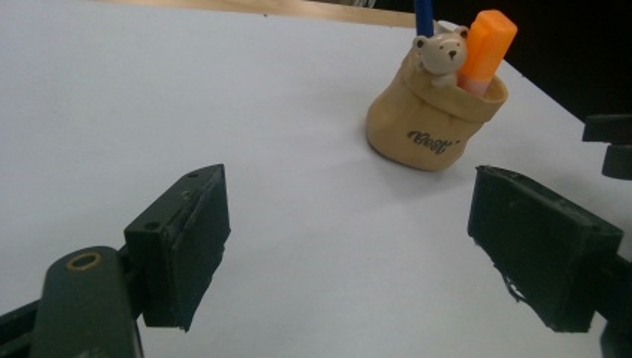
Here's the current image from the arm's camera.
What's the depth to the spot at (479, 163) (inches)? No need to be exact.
12 inches.
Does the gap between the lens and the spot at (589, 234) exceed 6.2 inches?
No.
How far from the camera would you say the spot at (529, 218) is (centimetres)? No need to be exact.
8 centimetres.
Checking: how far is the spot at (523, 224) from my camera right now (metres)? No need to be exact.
0.08 metres.
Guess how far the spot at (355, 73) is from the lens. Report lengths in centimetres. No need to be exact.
35 centimetres.
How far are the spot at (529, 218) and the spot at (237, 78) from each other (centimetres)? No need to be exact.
25 centimetres.
